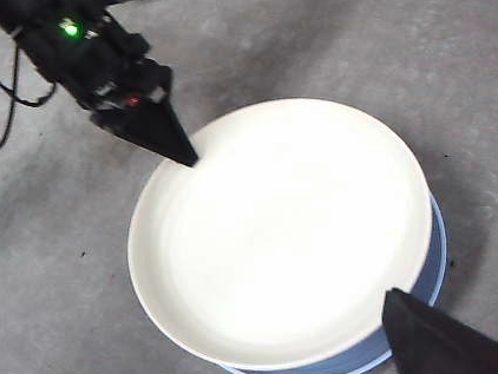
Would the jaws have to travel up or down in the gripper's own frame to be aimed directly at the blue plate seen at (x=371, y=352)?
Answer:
down
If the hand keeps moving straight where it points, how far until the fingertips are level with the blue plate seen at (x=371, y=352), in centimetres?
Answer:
16.7
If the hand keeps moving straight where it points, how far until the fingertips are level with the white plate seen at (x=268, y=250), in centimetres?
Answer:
22.7
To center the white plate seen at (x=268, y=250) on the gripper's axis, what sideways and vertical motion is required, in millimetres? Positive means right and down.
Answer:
[+57, +111]
